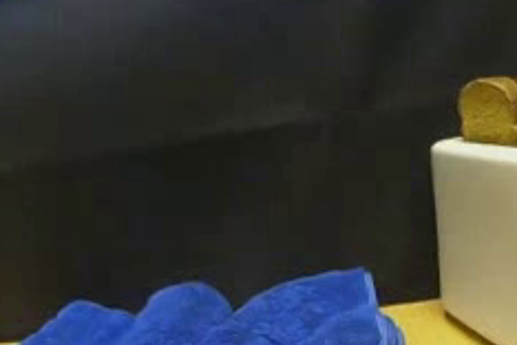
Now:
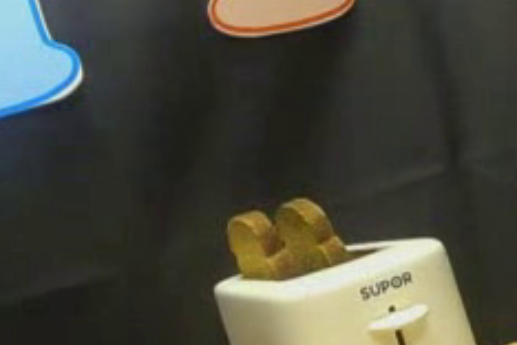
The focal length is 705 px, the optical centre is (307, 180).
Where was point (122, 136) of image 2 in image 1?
out of view
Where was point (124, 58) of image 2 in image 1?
out of view
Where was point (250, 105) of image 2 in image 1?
out of view
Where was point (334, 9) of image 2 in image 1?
out of view
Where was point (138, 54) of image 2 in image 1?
out of view
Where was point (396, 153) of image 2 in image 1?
out of view
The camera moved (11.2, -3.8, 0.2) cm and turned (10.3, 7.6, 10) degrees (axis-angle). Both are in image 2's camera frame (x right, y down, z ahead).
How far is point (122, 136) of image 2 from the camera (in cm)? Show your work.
Match in image 1: out of view, so can't triangulate
Estimated depth ≈ 66.1 cm
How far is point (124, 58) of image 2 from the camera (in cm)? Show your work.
Match in image 1: out of view, so can't triangulate
Estimated depth ≈ 67.3 cm
